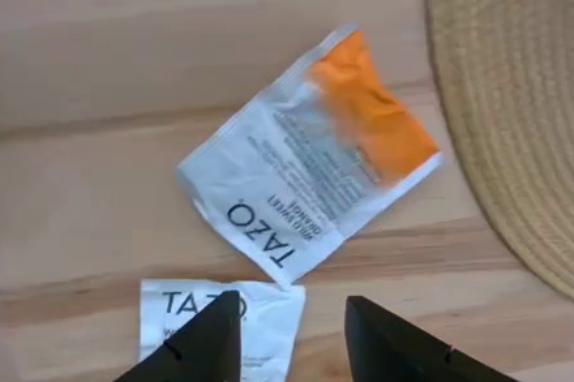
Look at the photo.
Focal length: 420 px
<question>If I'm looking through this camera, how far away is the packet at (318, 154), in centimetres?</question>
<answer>Looks like 15.3 centimetres.</answer>
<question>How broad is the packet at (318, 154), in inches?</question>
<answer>About 3.1 inches across.</answer>
